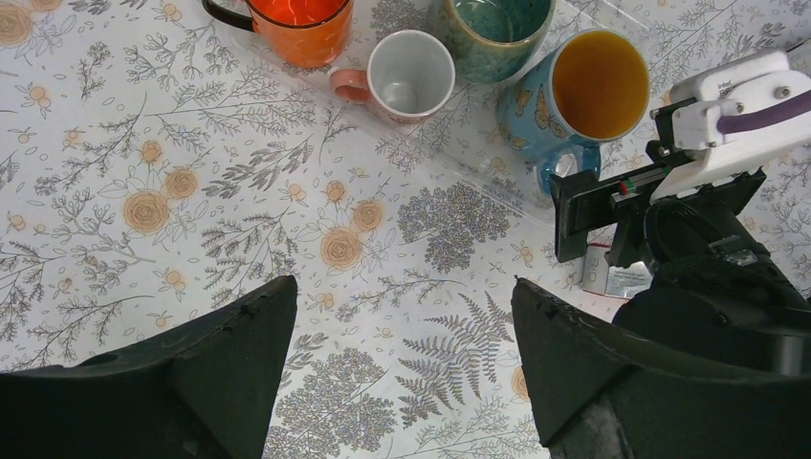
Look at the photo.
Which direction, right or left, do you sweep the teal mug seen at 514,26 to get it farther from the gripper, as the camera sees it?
right

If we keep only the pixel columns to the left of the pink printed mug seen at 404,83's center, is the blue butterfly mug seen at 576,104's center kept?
no

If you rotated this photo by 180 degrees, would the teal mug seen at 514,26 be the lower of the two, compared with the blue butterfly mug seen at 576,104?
yes

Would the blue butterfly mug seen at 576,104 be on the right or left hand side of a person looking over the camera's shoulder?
right

